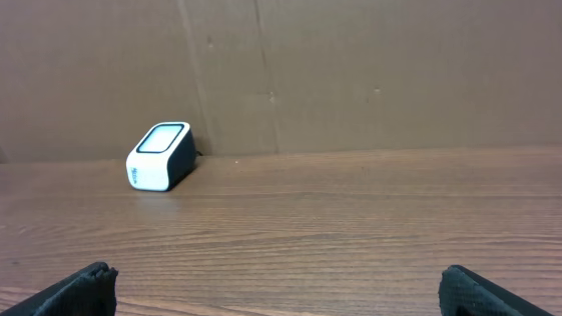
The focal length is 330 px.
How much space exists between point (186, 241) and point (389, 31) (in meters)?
0.453

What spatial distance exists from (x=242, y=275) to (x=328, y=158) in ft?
1.018

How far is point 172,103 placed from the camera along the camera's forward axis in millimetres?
683

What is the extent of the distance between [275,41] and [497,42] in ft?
1.177

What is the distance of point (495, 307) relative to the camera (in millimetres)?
71

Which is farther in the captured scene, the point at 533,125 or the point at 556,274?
the point at 533,125

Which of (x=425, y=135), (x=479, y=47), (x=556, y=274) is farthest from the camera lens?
(x=425, y=135)

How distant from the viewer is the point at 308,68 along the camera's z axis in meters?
0.588

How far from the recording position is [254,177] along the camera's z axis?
582 millimetres

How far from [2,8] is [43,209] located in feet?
1.476

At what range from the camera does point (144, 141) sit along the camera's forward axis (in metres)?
0.610

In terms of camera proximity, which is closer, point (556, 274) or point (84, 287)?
point (84, 287)

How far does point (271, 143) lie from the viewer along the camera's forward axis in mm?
667

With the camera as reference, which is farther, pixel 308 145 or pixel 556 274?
pixel 308 145

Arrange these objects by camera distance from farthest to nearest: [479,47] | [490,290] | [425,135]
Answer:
[425,135]
[479,47]
[490,290]

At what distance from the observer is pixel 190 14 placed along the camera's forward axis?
59.6 centimetres

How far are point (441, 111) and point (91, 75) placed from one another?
2.331ft

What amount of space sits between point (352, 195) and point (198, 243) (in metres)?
0.228

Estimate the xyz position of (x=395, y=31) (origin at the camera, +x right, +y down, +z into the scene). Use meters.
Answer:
(0.188, -0.208, 0.531)

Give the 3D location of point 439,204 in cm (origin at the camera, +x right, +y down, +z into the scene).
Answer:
(21.4, 6.3, 43.4)

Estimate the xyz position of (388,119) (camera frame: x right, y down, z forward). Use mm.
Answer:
(197, -71, 593)

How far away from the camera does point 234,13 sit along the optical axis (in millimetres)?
577

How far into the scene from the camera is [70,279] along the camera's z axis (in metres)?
0.079
